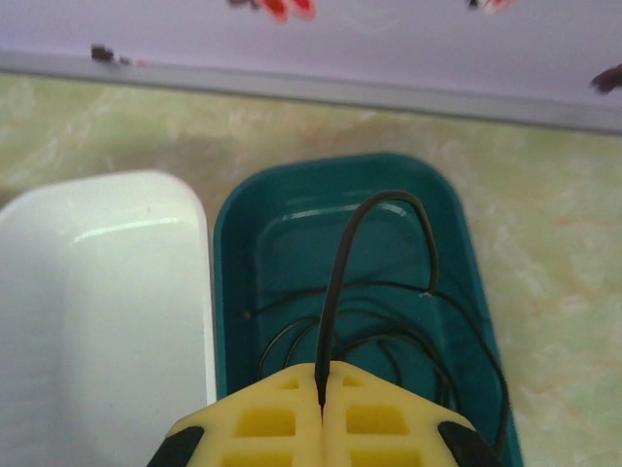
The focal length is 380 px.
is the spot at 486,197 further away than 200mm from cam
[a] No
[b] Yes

b

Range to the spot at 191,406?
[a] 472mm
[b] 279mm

b

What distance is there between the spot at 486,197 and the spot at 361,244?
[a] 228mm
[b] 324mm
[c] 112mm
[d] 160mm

c

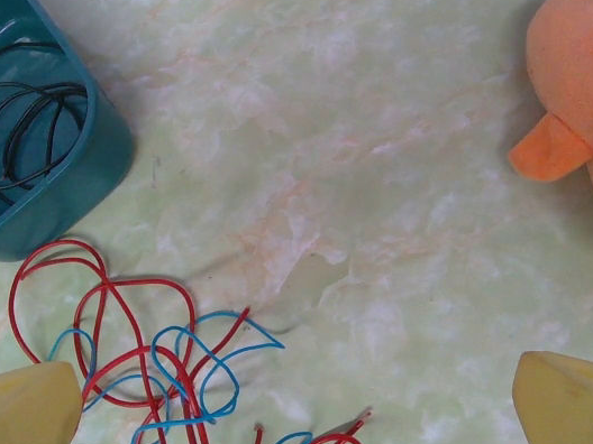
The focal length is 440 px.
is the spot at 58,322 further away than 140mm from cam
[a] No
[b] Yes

b

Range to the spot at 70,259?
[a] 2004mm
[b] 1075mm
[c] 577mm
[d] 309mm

d

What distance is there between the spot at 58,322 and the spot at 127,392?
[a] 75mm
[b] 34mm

a

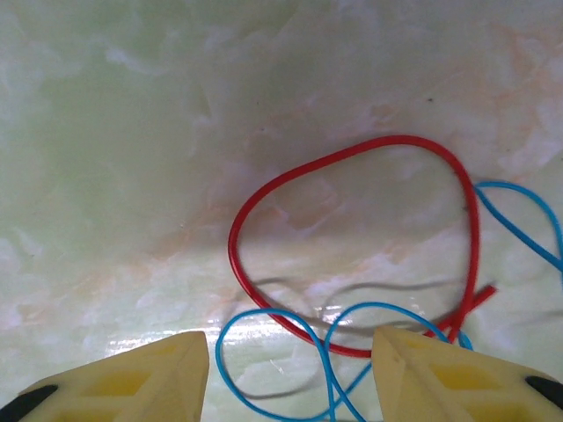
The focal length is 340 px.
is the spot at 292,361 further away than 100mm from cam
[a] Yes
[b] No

a

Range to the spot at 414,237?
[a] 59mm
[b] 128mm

b

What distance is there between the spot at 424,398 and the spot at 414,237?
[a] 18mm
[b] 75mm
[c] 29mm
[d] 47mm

b

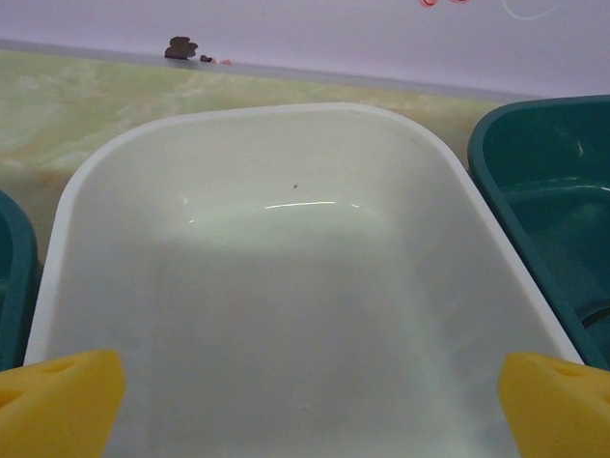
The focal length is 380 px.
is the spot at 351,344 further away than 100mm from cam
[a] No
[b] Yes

b

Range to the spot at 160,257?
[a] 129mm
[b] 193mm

b

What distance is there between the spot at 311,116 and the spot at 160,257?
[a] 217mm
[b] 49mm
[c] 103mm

c

